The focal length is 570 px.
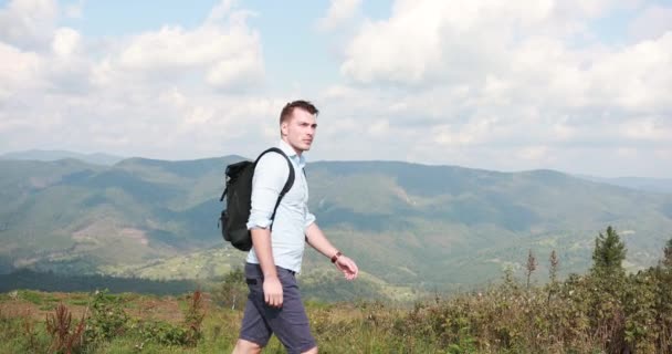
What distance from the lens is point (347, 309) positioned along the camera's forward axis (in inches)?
592

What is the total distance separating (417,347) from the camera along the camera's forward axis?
8125 millimetres

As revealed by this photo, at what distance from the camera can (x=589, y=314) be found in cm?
772

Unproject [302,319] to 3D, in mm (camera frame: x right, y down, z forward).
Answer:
(-275, 1160, 4645)

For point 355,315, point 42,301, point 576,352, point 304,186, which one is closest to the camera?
point 304,186

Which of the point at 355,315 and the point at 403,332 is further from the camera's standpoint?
the point at 355,315

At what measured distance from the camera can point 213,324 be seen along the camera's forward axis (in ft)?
37.6

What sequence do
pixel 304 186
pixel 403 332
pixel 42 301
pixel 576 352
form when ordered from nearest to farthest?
1. pixel 304 186
2. pixel 576 352
3. pixel 403 332
4. pixel 42 301

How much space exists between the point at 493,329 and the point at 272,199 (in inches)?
198

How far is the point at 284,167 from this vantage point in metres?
4.49

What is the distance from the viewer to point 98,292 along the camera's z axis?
32.3 feet

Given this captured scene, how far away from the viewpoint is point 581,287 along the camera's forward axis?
787 centimetres

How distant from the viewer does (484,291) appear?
9.17 meters

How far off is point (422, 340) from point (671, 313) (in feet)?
10.9

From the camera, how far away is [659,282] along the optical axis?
7.45 meters

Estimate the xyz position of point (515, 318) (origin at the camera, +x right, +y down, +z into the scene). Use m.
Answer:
(2.50, 1.96, 7.93)

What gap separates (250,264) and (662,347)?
209 inches

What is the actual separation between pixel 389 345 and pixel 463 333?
1.11 metres

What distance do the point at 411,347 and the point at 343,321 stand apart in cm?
292

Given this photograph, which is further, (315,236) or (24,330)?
(24,330)

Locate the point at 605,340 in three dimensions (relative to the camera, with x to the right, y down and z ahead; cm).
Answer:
(351, 213, 741)

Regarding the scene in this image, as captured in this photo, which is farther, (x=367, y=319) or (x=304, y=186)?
(x=367, y=319)

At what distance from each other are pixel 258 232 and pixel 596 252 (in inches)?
1729
